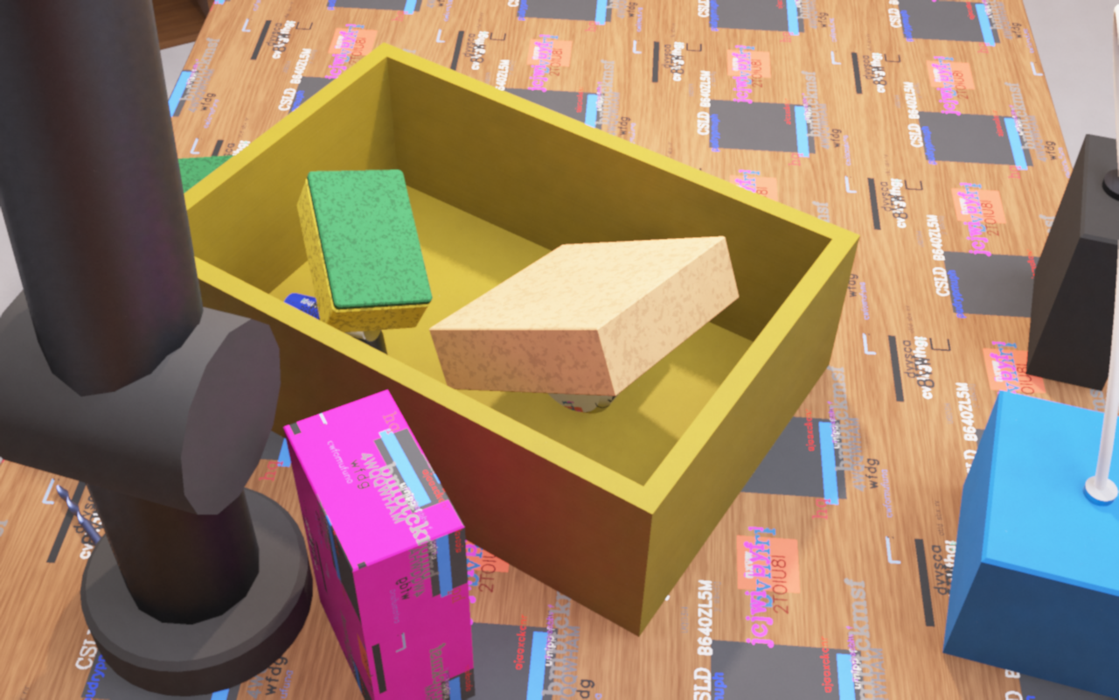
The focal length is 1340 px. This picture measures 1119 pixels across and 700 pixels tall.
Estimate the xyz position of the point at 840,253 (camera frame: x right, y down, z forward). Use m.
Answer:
(0.175, -0.060, 0.831)

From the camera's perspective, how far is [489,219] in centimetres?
101.9

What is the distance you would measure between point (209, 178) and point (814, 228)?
1.286ft

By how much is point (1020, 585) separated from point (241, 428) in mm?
414

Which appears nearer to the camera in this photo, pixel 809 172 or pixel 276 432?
pixel 276 432

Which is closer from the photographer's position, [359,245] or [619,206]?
[359,245]

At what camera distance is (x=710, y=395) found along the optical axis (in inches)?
35.59

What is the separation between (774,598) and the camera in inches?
31.41

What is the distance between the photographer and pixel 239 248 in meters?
0.91

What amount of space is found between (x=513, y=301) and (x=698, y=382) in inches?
6.67

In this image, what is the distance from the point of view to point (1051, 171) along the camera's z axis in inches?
42.48

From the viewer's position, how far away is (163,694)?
2.440 feet

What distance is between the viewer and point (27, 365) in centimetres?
61.3

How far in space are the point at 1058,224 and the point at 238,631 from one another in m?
0.61

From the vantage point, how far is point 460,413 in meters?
0.74

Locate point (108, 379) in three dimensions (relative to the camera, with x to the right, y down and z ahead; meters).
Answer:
(-0.202, 0.013, 0.599)

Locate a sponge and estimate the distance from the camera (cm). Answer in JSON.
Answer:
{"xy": [363, 250], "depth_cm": 84.5}

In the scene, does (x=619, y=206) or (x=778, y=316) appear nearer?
(x=778, y=316)
